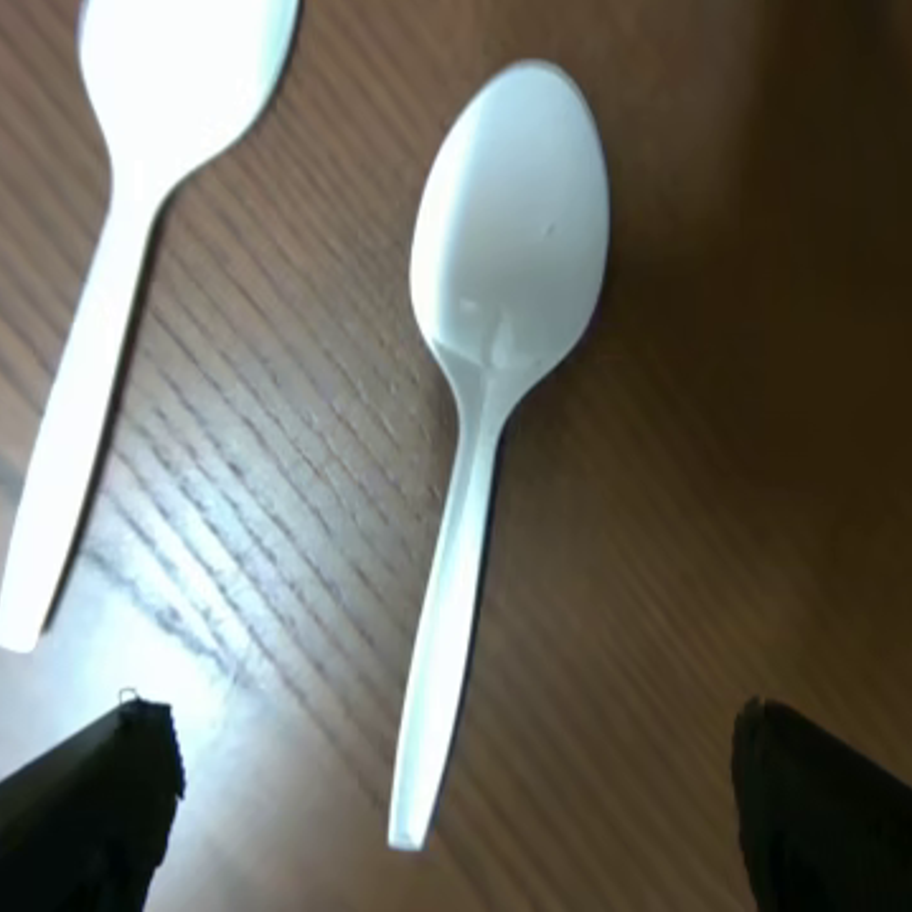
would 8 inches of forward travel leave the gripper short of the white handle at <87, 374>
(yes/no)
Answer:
No.
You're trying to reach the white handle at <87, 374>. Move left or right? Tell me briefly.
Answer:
To grasp the white handle at <87, 374>, the jaws have to slide left.
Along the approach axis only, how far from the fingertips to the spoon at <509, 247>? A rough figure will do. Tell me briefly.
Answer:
The approach depth from the fingertips to the spoon at <509, 247> is about 4 inches.
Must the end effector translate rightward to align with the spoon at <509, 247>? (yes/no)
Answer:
Yes.
